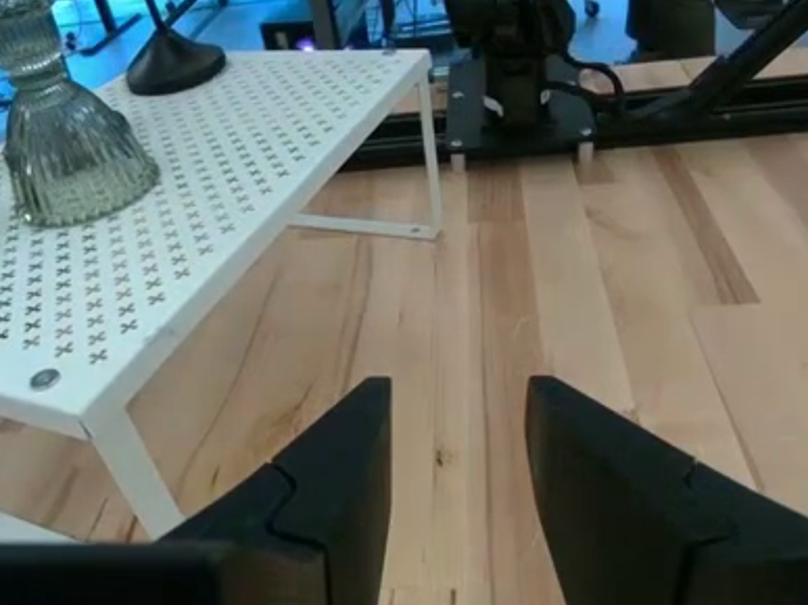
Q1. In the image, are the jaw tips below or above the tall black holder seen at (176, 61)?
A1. below

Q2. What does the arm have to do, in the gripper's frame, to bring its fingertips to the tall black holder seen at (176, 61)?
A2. 158 mm left, 49 mm up and 367 mm forward

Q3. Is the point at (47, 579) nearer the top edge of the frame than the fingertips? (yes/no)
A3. no

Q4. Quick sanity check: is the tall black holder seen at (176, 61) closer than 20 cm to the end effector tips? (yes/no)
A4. no

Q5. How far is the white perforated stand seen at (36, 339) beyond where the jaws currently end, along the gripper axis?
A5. 124 mm

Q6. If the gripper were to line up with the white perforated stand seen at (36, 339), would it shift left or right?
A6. left

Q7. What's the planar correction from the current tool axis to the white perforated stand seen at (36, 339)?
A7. 142 mm left and 42 mm down

